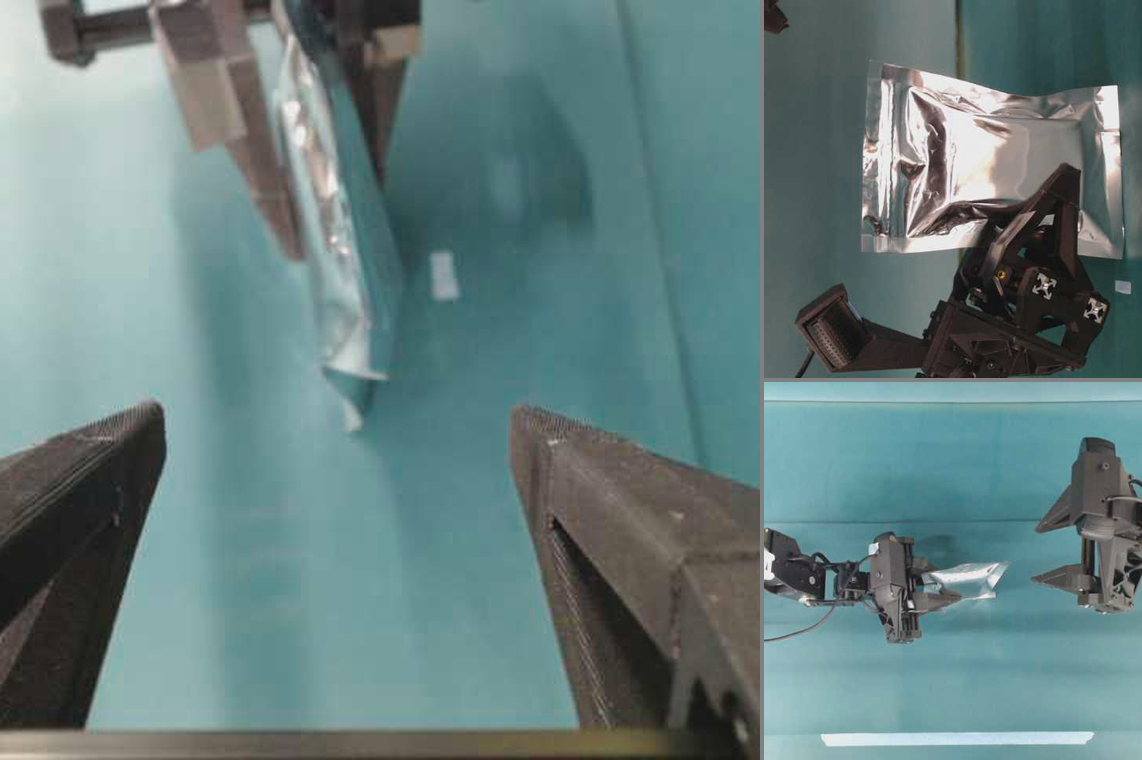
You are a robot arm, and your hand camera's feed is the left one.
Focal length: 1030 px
Of the bag @ (344, 268) and the spot at pixel (55, 345), the lower depth value goes to the bag @ (344, 268).
Of the spot at pixel (444, 477) and the spot at pixel (307, 170), the lower depth value goes to the spot at pixel (307, 170).
The scene depth at the spot at pixel (358, 631) is 37.8 cm.
Looking through the camera, the spot at pixel (480, 678) is about 37.7 cm away.
The distance between the lens and the spot at pixel (225, 702) is 37.2 cm.
The vector from the bag @ (344, 268) to the spot at pixel (225, 702) has a length of 17.9 cm.
distance from the spot at pixel (358, 631) to the spot at pixel (444, 477) is roughly 6.5 cm
The z-distance from the camera to the spot at pixel (349, 586) is 38.1 cm.
